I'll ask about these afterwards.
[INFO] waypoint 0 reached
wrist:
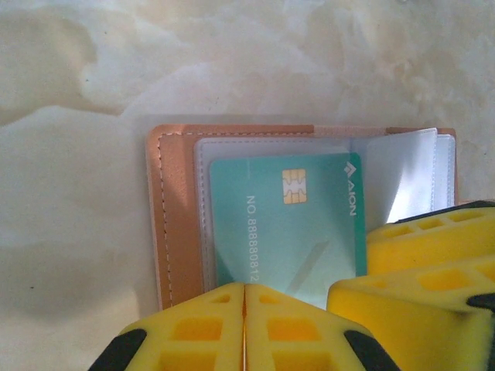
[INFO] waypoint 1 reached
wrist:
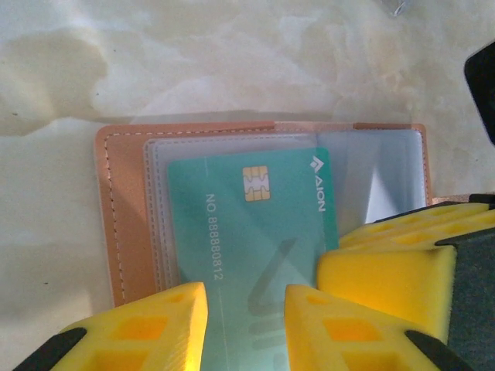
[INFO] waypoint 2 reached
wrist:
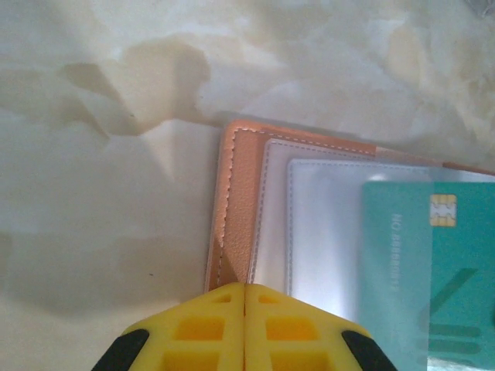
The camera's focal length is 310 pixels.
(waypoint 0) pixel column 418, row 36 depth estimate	155 millimeters
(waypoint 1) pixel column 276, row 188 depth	103 millimeters
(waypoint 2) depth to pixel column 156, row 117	88 millimeters
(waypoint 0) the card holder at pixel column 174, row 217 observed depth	88 millimeters
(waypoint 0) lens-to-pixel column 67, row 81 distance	79 millimeters
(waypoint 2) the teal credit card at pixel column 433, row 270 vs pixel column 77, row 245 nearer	pixel column 77, row 245
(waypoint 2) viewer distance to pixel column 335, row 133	114 millimeters
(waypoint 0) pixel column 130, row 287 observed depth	86 millimeters
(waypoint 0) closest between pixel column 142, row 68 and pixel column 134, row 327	pixel column 134, row 327
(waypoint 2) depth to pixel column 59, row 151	78 millimeters
